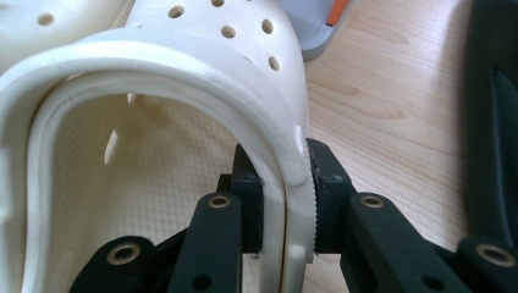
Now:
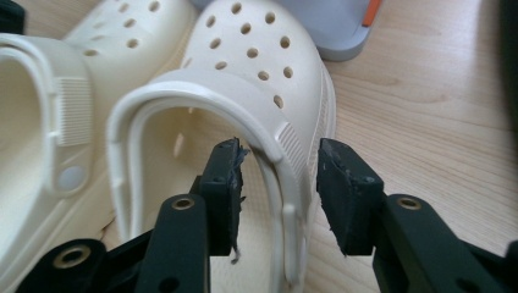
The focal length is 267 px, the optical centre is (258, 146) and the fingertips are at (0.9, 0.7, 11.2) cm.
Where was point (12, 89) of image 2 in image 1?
out of view
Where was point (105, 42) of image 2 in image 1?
[8, 13]
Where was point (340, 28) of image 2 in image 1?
[302, 25]
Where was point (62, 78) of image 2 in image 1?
out of view
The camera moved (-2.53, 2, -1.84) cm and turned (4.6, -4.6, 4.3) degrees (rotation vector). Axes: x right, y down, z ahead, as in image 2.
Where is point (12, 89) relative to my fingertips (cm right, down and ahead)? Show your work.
Match in image 1: out of view, so can't triangulate
Depth by eye ≈ 16.1 cm
Right of the camera ≈ -15.0 cm
Down from the camera ≈ -3.4 cm
From the fingertips = (right, down, depth) - fingertips = (-15.0, -3.4, 16.1) - (0.9, 0.7, 11.2) = (-15.9, -4.1, 4.9) cm
Between the fingers? no
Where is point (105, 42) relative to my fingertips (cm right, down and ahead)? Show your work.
Match in image 1: (8, 13)
Lens distortion: small
Without the rotation = (8, 13) rotated by (-4.6, 4.6, -4.3) degrees = (45, 63)
Parallax in x = 45 - 105 = -60 px
Pixels from centre = 45 - 258 = -213 px
Depth = (focal length * move right - pixels from centre * move ahead) / parallax = (267 * (-2.53) - (-213) * (-1.84)) / (-60) = (-675.51 - 391.92) / (-60) = -1067.43 / (-60) = 17.8 cm
Right of the camera = (x - centre x) * depth / focal length = (105 - 258) * 17.8 / 267 = -10.2 cm
Down from the camera = (y - centre y) * depth / focal length = (42 - 146) * 17.8 / 267 = -6.9 cm
From the fingertips = (right, down, depth) - fingertips = (-10.2, -6.9, 17.8) - (0.9, 0.7, 11.2) = (-11.1, -7.6, 6.6) cm
Between the fingers? no
